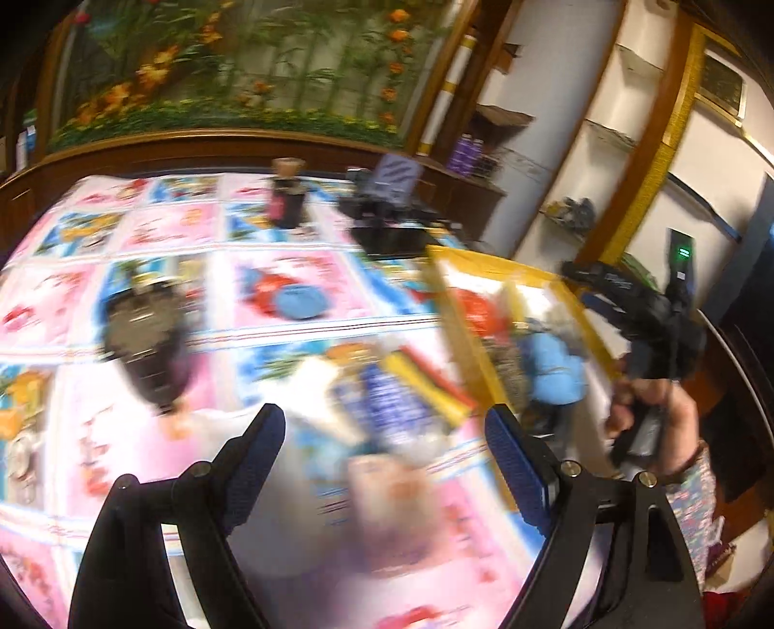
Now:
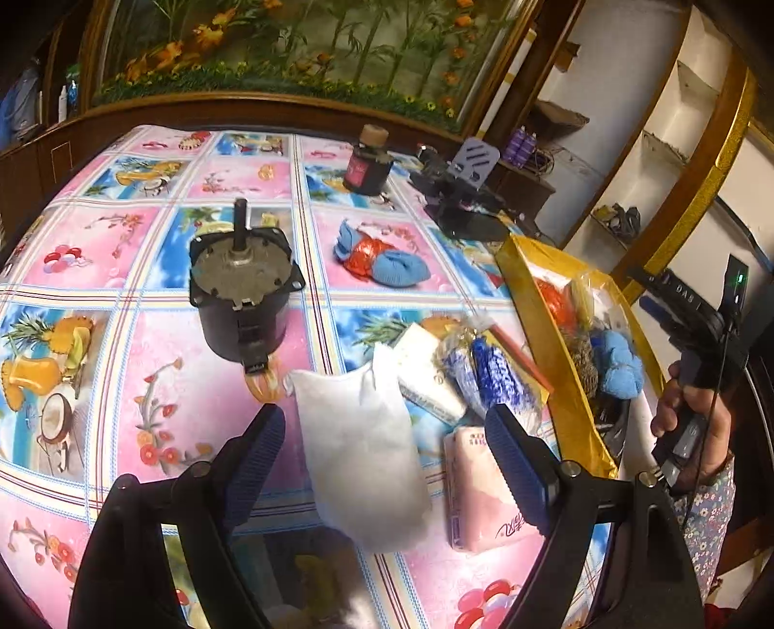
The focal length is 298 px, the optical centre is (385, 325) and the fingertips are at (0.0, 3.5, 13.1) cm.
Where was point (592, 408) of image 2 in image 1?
[525, 419]
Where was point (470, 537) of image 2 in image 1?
[375, 564]
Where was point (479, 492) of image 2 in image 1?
[380, 519]
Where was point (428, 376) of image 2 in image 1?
[322, 406]
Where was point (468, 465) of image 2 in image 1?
[365, 493]
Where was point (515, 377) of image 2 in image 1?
[413, 400]
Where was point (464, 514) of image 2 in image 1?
[366, 542]
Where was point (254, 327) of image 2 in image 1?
[156, 374]
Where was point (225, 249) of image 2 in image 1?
[131, 306]
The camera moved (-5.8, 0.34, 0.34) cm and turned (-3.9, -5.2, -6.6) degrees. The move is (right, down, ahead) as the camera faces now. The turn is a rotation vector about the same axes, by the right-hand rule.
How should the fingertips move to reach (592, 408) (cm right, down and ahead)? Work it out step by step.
Same point in image 1: (525, 419)
Lens distortion: too large to triangulate
Estimated depth ≈ 21.5 cm
Right of the camera ≈ 18.9 cm
Down from the camera ≈ 7.6 cm
From the fingertips = (right, down, depth) − fingertips = (18.9, 7.6, 21.5) − (0.0, 3.5, 13.1) = (18.9, 4.1, 8.4) cm
Would the fingertips close on that exact spot? no
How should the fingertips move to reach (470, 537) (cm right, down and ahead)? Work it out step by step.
Same point in image 1: (375, 564)
Lens distortion: too large to triangulate
Estimated depth ≈ 12.5 cm
Right of the camera ≈ 4.6 cm
Down from the camera ≈ 11.4 cm
From the fingertips = (right, down, depth) − fingertips = (4.6, 11.4, 12.5) − (0.0, 3.5, 13.1) = (4.6, 7.9, -0.6) cm
Would the fingertips close on that exact spot? no
